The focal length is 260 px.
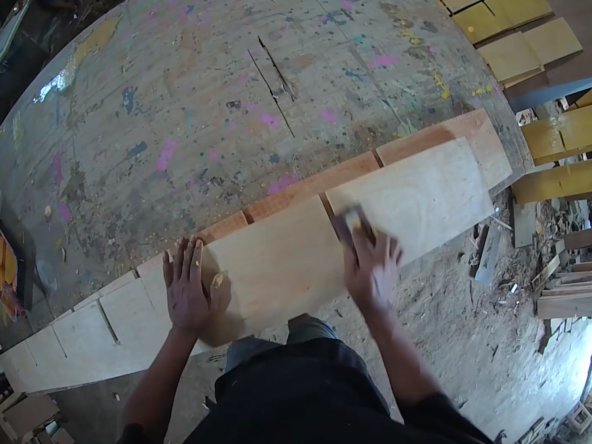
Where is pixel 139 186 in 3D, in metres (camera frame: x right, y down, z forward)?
(-0.364, -0.083, 0.516)

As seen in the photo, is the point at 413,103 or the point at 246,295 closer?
the point at 246,295

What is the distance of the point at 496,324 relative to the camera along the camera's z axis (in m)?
1.367

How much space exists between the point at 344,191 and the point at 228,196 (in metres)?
0.237

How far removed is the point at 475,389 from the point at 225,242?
2188mm

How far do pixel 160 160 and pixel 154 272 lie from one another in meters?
0.247

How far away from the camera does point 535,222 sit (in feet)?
4.374

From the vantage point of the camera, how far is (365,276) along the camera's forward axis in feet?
1.342

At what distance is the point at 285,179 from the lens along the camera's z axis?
53.1cm

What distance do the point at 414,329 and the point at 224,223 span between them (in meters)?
1.382

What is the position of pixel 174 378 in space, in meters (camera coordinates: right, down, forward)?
(-0.227, 0.279, 0.366)

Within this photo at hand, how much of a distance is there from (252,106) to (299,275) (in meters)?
0.377

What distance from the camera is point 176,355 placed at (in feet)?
1.276

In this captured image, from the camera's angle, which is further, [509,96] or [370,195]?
[509,96]

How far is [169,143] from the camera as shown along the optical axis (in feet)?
1.711

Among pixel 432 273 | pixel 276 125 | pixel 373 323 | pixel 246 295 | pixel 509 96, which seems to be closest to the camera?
pixel 373 323

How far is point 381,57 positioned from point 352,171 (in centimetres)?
34.2

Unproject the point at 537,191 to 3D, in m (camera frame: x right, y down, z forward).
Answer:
(1.793, -0.243, 1.277)

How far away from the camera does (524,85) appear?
84.7 cm

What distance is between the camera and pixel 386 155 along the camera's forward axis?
1.683ft

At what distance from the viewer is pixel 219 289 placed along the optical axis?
0.463 metres

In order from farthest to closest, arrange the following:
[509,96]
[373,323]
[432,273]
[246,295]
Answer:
1. [432,273]
2. [509,96]
3. [246,295]
4. [373,323]
